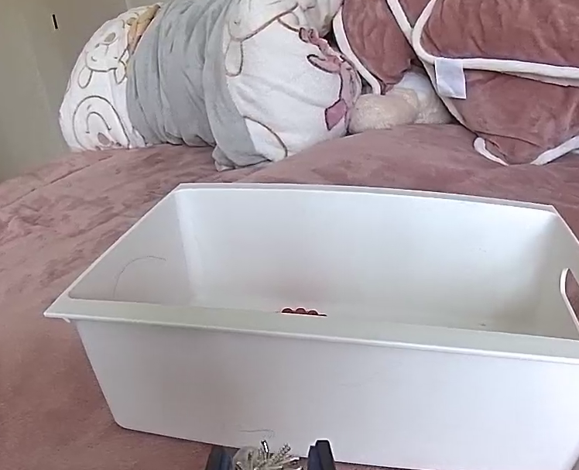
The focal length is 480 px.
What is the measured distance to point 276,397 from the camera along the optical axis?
0.219 metres

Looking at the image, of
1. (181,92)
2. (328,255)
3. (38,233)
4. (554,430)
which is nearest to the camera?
(554,430)

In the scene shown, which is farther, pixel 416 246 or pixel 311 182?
pixel 311 182

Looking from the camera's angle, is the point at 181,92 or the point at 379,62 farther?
the point at 181,92

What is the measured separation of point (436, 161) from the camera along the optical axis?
23.62 inches

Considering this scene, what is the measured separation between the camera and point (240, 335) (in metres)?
0.202

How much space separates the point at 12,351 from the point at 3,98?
275.1 cm

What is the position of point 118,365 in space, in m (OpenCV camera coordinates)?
(-0.091, 0.066, 0.232)

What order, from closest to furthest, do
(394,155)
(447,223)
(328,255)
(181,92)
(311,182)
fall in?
(447,223) < (328,255) < (311,182) < (394,155) < (181,92)

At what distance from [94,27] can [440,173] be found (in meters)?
2.394

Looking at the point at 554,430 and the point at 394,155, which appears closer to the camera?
the point at 554,430

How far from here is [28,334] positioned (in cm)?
33.2

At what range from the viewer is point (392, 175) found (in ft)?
1.841

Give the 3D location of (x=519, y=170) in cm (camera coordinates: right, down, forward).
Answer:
(32.0, -10.3, 61.5)

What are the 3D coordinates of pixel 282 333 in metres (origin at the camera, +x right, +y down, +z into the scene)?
(-0.003, 0.040, 0.190)

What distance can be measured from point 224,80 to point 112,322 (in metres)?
0.589

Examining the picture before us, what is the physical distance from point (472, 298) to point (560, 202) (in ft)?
0.894

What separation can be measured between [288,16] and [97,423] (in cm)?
60.3

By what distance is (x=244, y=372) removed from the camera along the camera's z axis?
8.40 inches

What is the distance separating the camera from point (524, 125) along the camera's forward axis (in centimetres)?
64.9

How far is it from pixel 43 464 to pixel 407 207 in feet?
0.974

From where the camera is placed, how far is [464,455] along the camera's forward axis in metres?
0.213

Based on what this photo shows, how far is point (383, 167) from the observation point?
1.897ft
